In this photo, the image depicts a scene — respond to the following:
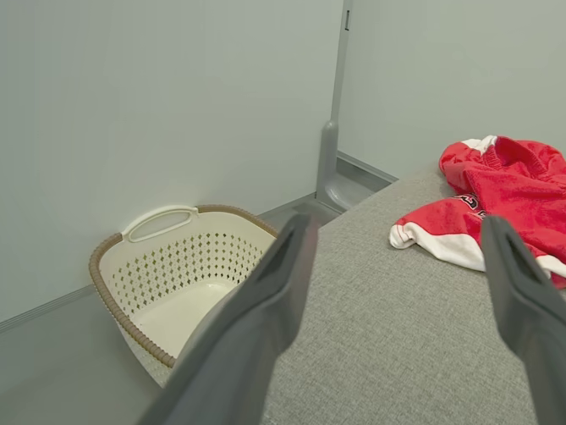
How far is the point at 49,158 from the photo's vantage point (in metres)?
0.568

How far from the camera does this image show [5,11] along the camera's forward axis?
46.6 cm

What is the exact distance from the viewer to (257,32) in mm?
654

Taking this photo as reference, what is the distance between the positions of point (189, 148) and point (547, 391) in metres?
0.664

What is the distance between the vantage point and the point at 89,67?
541mm

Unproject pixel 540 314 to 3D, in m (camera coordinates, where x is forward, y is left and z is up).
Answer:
(0.066, -0.046, -0.019)

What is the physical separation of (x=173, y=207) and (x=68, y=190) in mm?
153

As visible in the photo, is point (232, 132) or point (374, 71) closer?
point (232, 132)

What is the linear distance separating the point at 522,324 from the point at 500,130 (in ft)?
2.819

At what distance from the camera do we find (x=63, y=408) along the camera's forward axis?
581 millimetres

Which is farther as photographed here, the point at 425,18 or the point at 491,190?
the point at 425,18

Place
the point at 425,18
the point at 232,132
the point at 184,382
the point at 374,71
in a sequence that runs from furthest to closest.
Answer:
the point at 374,71, the point at 425,18, the point at 232,132, the point at 184,382

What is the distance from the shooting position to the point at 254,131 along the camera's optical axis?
0.748m

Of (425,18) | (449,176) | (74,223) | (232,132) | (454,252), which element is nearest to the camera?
(454,252)

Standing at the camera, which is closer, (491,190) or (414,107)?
(491,190)

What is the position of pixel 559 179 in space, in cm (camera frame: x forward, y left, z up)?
(37.0, -28.0, 3.4)

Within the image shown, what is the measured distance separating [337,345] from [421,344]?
0.175 feet

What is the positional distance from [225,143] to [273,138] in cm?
10.0

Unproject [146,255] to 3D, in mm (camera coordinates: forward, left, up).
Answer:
(713, 205, -66)

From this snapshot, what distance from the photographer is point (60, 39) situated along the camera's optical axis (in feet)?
1.670

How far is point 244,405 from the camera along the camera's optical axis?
7.0 cm

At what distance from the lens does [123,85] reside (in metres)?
0.576
